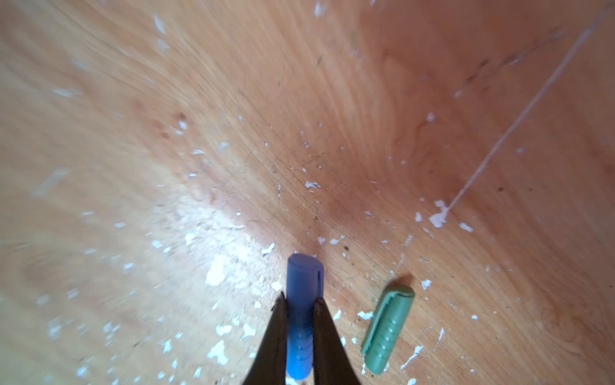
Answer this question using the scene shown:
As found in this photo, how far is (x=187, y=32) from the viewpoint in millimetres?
102

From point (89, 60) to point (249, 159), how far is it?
84mm

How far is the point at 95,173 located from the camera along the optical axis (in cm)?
11.1

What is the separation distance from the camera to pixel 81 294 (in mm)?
125

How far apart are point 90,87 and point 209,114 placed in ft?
0.18

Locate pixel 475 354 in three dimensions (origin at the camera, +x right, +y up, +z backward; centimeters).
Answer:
(13.4, -12.0, -16.4)

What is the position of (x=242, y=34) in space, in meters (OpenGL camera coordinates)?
(-0.028, 0.069, -0.104)

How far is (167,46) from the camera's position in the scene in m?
0.10

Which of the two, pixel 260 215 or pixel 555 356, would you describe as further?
pixel 555 356

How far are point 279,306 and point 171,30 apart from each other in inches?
4.95

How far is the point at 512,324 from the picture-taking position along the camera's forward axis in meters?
0.16

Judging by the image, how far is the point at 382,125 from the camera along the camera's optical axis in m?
0.12

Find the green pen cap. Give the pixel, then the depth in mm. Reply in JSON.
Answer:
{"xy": [387, 329], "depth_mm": 138}

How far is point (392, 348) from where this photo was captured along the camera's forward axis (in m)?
0.14

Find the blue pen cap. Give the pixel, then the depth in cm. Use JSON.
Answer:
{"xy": [302, 277], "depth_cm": 8.7}

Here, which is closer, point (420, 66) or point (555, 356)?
point (420, 66)

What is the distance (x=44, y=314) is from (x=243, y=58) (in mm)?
178

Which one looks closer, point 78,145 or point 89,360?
point 78,145

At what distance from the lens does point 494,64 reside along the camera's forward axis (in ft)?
0.39
